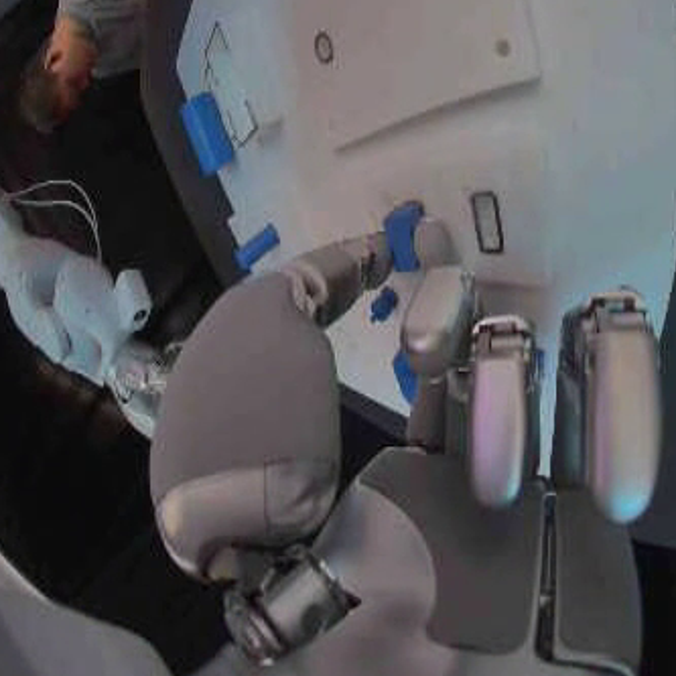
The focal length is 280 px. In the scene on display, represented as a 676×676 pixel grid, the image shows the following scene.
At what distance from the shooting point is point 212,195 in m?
0.345

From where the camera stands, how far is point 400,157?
0.114 meters

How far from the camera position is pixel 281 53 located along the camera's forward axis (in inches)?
4.97

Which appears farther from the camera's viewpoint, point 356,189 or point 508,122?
point 356,189

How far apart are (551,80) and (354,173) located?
0.106 m

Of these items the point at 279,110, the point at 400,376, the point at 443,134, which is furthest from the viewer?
the point at 400,376

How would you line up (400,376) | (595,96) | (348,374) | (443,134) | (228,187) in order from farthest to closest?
(348,374)
(228,187)
(400,376)
(443,134)
(595,96)

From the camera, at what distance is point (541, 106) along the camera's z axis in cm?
6.1

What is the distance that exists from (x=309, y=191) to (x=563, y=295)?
0.531ft

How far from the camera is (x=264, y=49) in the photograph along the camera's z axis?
0.430 feet

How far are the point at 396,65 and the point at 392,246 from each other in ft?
0.207

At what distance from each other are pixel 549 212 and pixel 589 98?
0.039 m

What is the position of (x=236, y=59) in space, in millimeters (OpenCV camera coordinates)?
(-78, -144, 143)

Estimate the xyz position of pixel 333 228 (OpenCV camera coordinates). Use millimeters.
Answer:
(-4, -59, 180)

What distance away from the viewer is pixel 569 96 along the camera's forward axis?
5.2 centimetres

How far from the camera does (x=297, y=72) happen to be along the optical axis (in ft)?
0.398

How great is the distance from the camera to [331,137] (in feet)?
0.429

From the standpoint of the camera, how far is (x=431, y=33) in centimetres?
6.8

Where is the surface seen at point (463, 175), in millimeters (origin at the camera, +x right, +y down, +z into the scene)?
(49, -52, 94)

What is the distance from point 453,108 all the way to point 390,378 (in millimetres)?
212

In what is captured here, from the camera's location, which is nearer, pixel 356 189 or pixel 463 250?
pixel 463 250

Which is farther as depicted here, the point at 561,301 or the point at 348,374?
the point at 348,374

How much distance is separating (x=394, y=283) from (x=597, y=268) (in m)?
0.121
